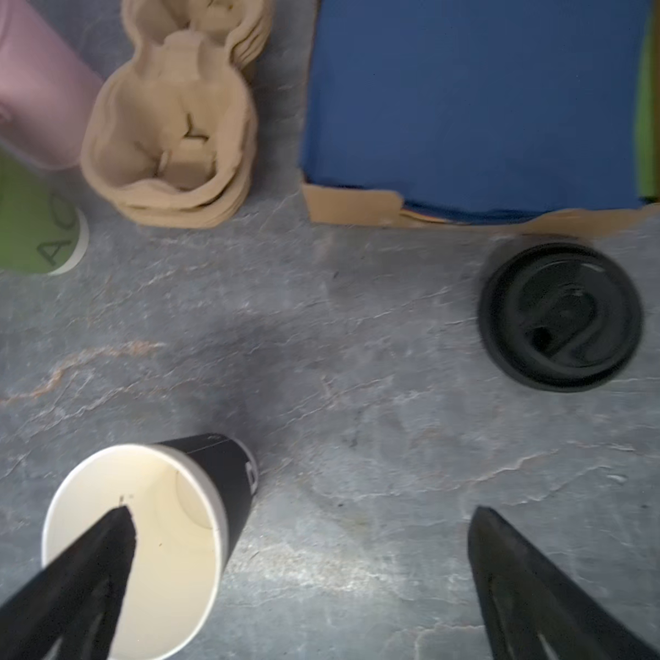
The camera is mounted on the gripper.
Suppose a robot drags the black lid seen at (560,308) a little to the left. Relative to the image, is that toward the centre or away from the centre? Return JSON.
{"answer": "toward the centre"}
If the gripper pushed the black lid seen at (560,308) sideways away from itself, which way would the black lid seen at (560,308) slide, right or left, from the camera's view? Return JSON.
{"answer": "right"}
